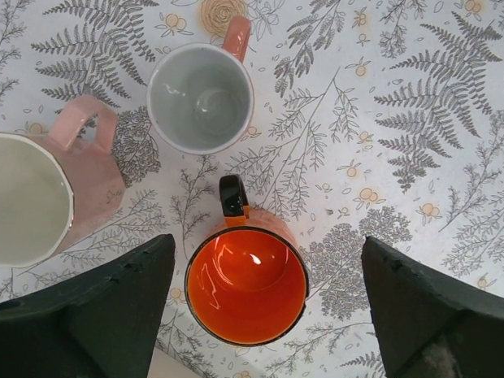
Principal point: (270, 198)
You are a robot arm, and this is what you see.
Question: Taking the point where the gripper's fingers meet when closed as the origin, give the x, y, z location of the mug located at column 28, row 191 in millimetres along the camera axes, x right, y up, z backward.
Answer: (-162, 24, -85)

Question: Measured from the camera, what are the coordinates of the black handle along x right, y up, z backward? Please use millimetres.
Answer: (-27, 7, -245)

